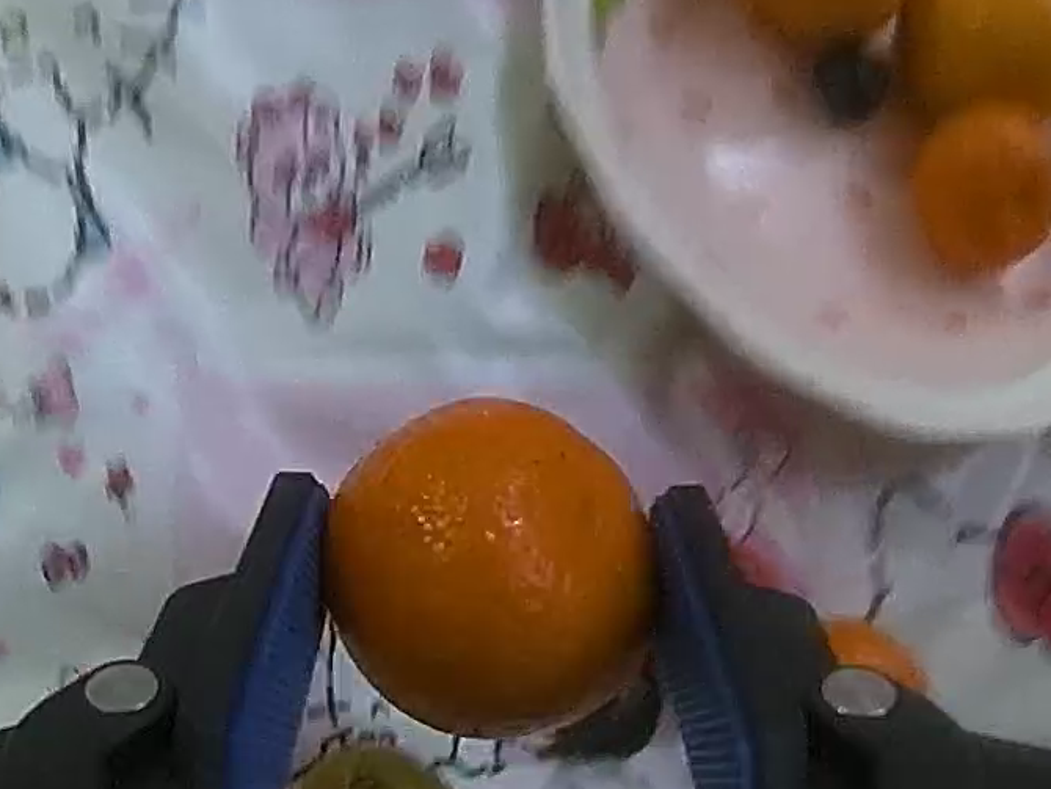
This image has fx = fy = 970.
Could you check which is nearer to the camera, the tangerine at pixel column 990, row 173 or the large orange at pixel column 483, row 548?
the large orange
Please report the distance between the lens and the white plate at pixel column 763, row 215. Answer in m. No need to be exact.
0.24 m
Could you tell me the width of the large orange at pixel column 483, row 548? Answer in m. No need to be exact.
0.04 m
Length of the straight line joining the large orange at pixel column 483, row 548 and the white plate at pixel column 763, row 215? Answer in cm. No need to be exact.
16 cm
